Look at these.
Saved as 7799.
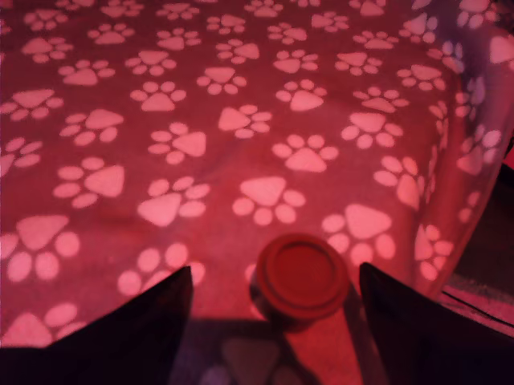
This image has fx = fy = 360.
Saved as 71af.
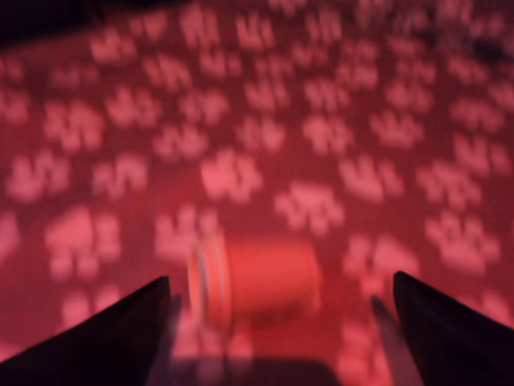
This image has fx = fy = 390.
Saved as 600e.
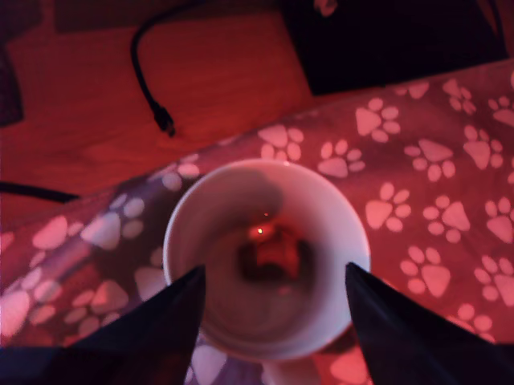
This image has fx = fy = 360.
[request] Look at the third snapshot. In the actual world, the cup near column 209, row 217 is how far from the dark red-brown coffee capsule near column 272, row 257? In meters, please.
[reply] Approximately 0.054 metres.
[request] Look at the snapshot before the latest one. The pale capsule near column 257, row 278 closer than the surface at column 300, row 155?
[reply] Yes
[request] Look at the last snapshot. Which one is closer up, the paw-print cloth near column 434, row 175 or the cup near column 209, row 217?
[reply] That would be the cup.
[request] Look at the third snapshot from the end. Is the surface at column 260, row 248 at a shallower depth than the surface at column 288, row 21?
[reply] Yes
